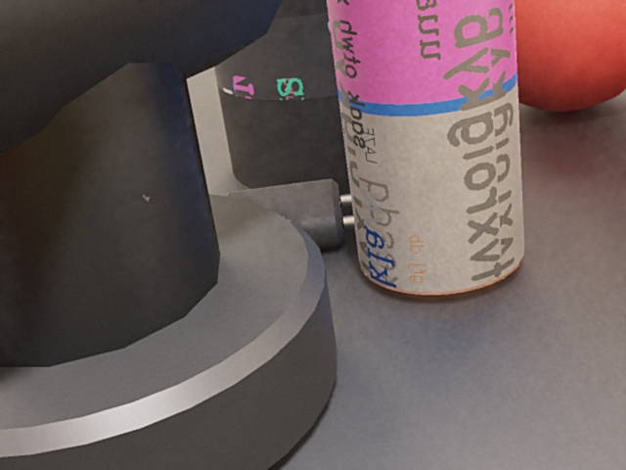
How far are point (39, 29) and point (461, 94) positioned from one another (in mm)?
125

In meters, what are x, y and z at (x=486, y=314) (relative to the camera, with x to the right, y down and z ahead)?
(0.051, 0.023, 0.286)

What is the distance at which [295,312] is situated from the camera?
235 mm

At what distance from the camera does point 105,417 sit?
205 millimetres

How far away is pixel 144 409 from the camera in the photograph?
8.13 inches

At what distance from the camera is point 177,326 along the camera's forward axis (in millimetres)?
233

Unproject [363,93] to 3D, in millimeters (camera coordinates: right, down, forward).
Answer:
(14, -40, 273)

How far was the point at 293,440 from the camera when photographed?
0.236m

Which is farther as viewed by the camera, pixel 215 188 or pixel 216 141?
pixel 216 141

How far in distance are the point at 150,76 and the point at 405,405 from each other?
105 mm

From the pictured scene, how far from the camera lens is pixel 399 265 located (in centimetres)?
29.2

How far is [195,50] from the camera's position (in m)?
0.229

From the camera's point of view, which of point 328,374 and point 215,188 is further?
point 215,188

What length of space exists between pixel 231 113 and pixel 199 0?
0.575 feet

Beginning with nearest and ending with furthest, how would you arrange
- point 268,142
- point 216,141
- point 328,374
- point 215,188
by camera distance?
point 328,374 → point 268,142 → point 215,188 → point 216,141

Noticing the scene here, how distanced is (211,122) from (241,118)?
10.1 centimetres

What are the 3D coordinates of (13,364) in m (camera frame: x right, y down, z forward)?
(-0.070, 0.030, 0.226)

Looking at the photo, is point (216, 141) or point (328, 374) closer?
point (328, 374)

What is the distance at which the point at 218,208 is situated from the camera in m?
0.295

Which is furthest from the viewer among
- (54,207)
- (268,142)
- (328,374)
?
(268,142)

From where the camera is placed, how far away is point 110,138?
0.211 meters

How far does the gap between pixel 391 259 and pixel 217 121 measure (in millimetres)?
211

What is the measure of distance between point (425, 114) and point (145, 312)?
9.6cm
